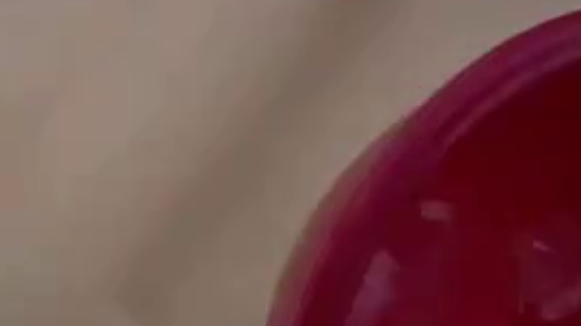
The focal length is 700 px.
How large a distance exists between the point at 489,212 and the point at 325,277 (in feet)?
0.21

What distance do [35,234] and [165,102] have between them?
0.280ft

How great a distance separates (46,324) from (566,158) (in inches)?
8.24

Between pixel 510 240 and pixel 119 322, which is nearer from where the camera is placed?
pixel 510 240

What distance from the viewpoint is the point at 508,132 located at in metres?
0.14

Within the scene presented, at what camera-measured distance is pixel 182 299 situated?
0.938 ft

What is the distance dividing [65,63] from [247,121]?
88 millimetres

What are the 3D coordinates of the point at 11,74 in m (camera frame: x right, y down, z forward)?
(-0.127, -0.040, 0.316)

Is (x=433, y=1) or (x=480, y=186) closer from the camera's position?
(x=480, y=186)

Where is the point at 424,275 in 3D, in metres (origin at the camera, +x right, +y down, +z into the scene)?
(0.025, 0.022, 0.134)

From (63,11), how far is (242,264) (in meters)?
0.15

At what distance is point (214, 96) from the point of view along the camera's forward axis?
1.093 ft

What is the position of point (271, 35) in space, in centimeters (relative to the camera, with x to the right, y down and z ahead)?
(-1.1, -6.1, 35.5)

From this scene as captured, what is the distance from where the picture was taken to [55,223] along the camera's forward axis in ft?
0.95

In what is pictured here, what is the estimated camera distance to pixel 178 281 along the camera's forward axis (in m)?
0.29

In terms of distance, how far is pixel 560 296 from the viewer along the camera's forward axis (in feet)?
0.48

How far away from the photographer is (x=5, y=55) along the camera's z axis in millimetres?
319

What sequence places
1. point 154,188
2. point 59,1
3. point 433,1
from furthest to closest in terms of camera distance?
point 433,1 > point 59,1 > point 154,188

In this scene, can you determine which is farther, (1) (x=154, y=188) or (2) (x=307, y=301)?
(1) (x=154, y=188)

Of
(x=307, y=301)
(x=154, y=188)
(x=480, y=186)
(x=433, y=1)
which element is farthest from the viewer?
(x=433, y=1)

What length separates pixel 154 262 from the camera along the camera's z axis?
0.29m

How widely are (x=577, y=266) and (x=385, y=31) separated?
0.24 metres

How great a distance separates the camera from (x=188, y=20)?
0.35 meters
